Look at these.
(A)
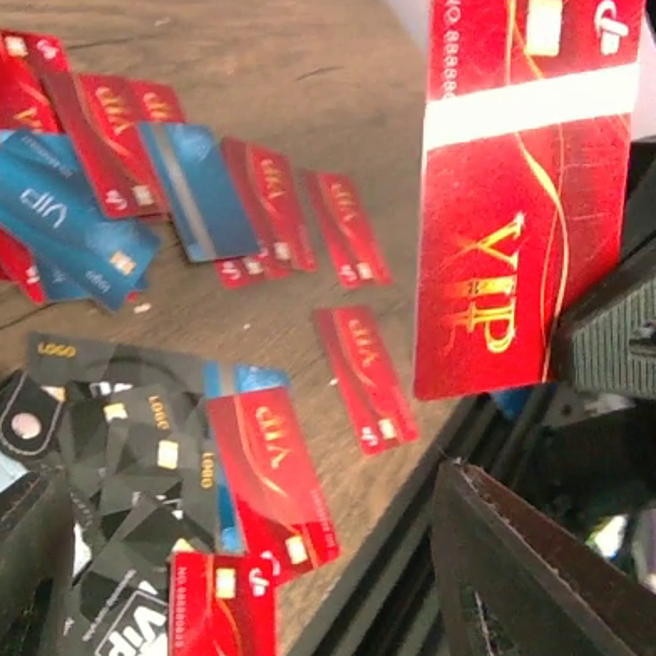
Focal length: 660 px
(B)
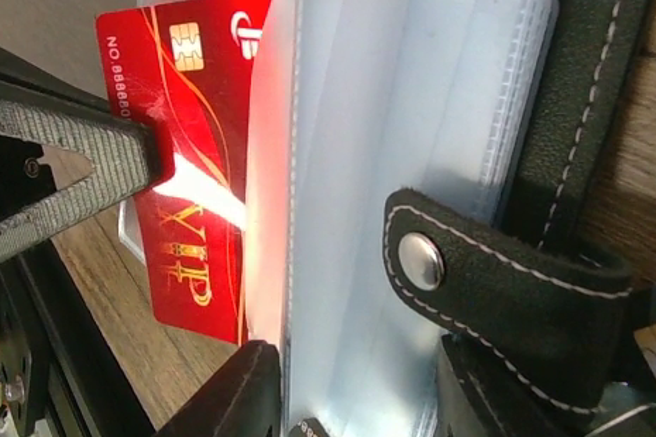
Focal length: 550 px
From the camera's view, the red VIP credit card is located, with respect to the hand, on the left.
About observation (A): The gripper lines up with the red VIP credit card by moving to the right.
